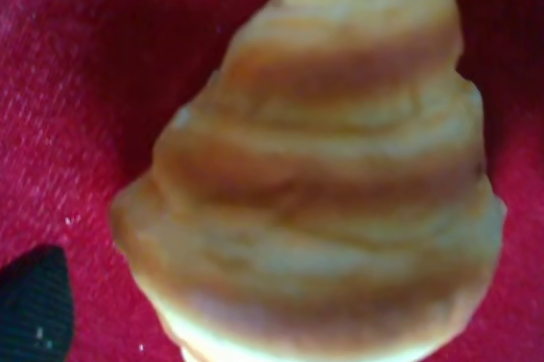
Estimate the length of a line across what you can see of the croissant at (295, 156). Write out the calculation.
Physical size ≈ 8.0 cm
Endpoints: (111, 205), (482, 107)
Size in the image = √((482 - 111)² + (205 - 107)²) = 384 px
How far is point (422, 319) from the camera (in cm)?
11.3
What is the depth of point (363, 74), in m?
0.102
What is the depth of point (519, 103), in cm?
14.3
